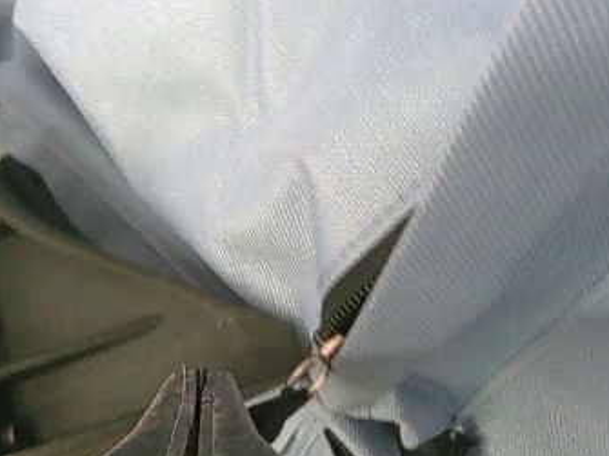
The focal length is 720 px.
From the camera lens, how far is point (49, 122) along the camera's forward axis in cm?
24.5

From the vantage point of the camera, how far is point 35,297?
178 millimetres

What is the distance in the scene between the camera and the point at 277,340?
16.9 cm

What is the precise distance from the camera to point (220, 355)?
6.60 inches

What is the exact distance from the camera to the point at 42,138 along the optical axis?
24.5cm

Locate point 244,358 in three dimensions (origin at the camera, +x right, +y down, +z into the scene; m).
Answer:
(-0.014, 0.031, 0.167)

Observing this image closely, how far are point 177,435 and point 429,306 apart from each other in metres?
0.068

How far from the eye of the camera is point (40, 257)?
180mm

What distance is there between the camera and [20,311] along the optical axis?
178 mm

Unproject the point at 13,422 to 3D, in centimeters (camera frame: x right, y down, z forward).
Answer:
(-7.4, 4.9, 17.1)

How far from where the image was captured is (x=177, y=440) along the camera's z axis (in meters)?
0.100

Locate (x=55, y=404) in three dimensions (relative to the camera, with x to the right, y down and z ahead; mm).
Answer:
(-63, 44, 171)

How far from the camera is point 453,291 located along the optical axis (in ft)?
0.492

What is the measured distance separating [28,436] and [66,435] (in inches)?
0.52
